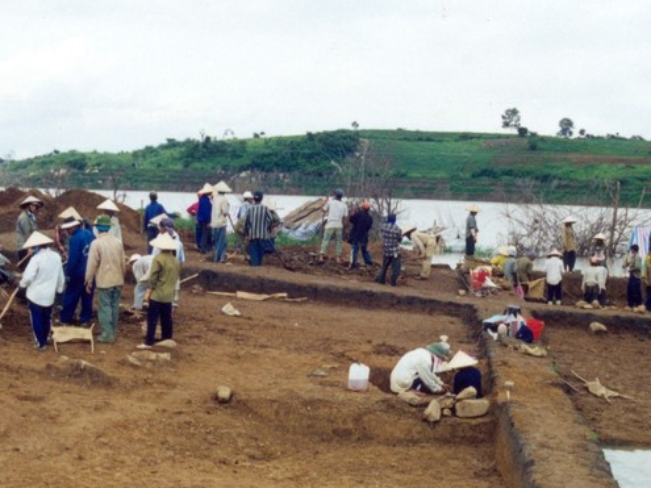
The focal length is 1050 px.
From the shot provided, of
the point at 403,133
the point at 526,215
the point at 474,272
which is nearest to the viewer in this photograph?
the point at 474,272

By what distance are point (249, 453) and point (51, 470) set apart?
196 centimetres

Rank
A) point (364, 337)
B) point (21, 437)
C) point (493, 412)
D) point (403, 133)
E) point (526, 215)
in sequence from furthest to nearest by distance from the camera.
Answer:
point (403, 133)
point (526, 215)
point (364, 337)
point (493, 412)
point (21, 437)

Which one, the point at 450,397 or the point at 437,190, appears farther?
the point at 437,190

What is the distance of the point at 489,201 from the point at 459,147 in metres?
13.0

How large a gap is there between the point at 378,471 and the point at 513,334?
19.1ft

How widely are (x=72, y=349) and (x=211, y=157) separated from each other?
170ft

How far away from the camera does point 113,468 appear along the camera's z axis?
29.1 ft

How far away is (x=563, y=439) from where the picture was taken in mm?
9586

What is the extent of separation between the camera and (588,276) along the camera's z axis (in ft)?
65.3

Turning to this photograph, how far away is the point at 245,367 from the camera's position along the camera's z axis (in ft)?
41.8

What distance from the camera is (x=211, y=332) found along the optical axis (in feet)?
48.2

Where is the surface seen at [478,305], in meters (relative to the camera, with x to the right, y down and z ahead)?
(2.63, 1.06, 18.00)

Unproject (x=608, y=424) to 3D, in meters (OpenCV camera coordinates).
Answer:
(3.30, 2.10, 12.08)

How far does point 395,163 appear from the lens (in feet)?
200

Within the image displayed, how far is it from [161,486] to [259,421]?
2.31 m

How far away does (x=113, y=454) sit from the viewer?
923cm

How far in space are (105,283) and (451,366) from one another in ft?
14.0

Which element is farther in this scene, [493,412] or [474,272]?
[474,272]

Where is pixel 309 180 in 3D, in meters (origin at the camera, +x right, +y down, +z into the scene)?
(-0.80, -3.25, 54.50)

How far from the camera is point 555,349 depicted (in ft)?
53.3

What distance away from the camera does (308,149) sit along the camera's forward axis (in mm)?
61414

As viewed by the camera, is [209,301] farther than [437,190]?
No
